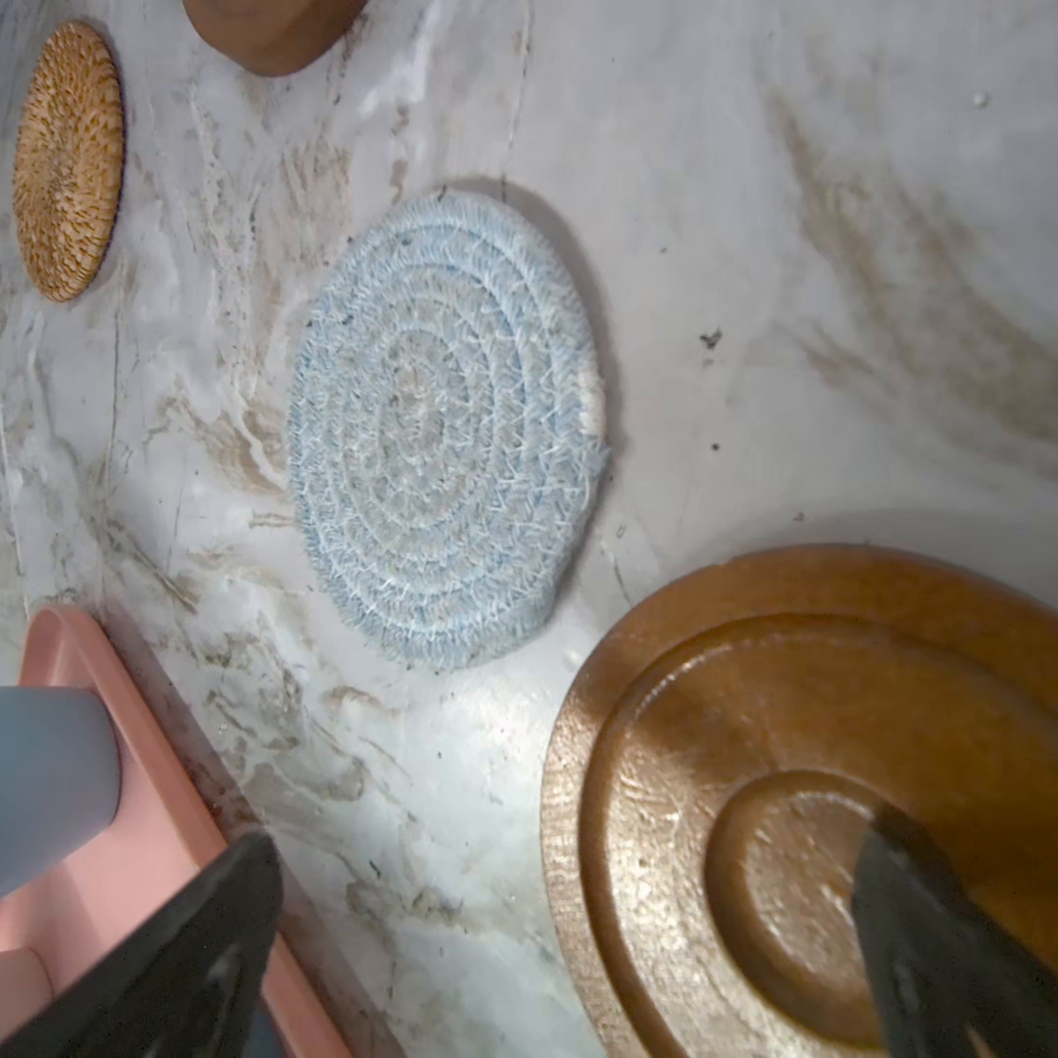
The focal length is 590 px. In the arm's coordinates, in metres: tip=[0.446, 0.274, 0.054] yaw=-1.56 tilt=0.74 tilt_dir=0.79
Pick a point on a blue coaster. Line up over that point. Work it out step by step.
Blue coaster: at (448, 391)
Spot straight below the gripper: (632, 804)
Offset right in the picture ≈ -0.046 m
Offset up in the picture ≈ 0.082 m
Picture right, in the arm's axes = (cos(yaw), sin(yaw)) = (cos(-1.56), sin(-1.56)) = (0.011, -1.000)
Picture up, in the arm's axes = (-sin(yaw), cos(yaw)) = (1.000, 0.011)
Move = offset right · picture right + offset up · picture up = -0.046 · (0.011, -1.000) + 0.082 · (1.000, 0.011) = (0.081, 0.047) m
Goal = tip + move = (0.446, 0.274) + (0.081, 0.047) = (0.527, 0.321) m
Length of the move = √(0.081² + 0.047²) = 0.094 m
Lined up before moving (within 0.02 m)? 0.094 ≥ 0.02, so no
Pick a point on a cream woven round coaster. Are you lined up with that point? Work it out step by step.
Cream woven round coaster: at (71, 112)
Spot straight below the gripper: (632, 804)
Offset right in the picture ≈ -0.255 m
Offset up in the picture ≈ 0.221 m
Picture right, in the arm's axes = (cos(yaw), sin(yaw)) = (cos(-1.56), sin(-1.56)) = (0.011, -1.000)
Picture up, in the arm's axes = (-sin(yaw), cos(yaw)) = (1.000, 0.011)
Move = offset right · picture right + offset up · picture up = -0.255 · (0.011, -1.000) + 0.221 · (1.000, 0.011) = (0.218, 0.257) m
Goal = tip + move = (0.446, 0.274) + (0.218, 0.257) = (0.664, 0.531) m
Length of the move = √(0.218² + 0.257²) = 0.337 m
Lined up (within 0.02 m)? 0.337 ≥ 0.02, so no
